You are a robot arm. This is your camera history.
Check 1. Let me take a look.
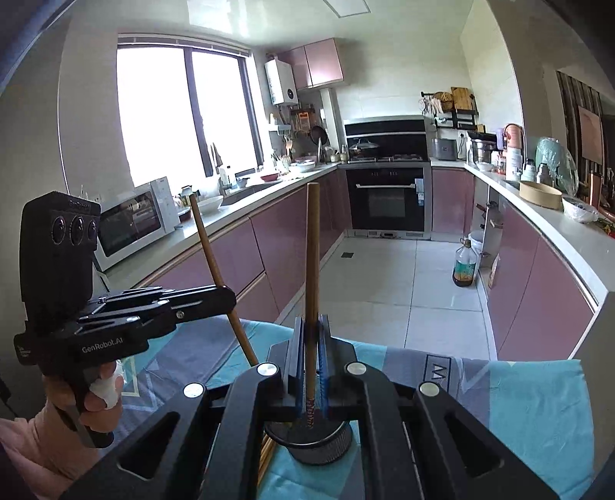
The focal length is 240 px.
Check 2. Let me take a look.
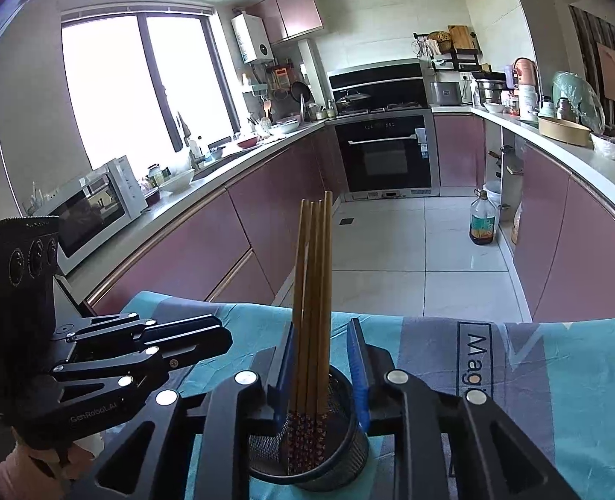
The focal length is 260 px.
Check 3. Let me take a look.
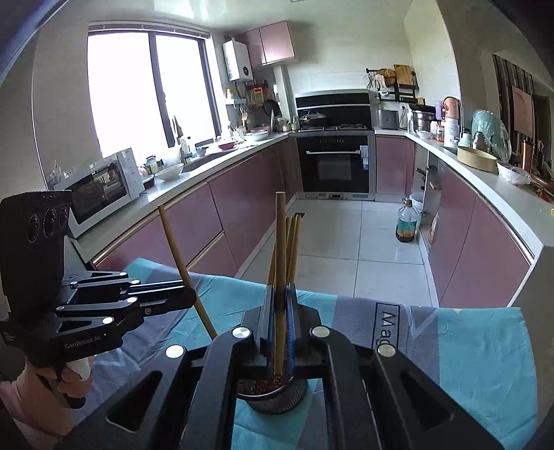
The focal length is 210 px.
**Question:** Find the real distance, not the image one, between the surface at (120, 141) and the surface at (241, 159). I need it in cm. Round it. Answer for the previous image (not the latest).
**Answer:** roughly 80 cm

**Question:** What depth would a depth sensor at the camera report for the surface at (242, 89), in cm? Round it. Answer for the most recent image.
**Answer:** About 203 cm.

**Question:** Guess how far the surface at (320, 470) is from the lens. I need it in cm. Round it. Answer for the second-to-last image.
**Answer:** It's about 10 cm away.

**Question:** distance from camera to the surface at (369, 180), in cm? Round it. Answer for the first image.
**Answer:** I'd say 207 cm.

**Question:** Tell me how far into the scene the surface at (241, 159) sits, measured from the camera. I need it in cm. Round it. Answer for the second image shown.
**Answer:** Looks like 124 cm.

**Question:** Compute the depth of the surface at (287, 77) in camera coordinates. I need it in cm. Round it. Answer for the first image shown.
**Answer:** It's roughly 191 cm from the lens.

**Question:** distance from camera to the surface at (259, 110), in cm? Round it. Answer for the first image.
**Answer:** The depth is 194 cm.

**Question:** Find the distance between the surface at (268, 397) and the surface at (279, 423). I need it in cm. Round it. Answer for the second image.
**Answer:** ~1 cm

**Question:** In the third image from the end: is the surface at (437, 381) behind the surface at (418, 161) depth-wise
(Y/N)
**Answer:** N

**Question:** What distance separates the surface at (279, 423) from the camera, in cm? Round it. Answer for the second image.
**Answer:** Its depth is about 6 cm.

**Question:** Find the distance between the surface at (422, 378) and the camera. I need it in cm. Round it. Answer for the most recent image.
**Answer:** Around 5 cm.

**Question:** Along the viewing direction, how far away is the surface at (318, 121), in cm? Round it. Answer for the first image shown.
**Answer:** Roughly 238 cm.

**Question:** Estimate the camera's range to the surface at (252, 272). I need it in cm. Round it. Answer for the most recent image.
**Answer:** Roughly 153 cm.

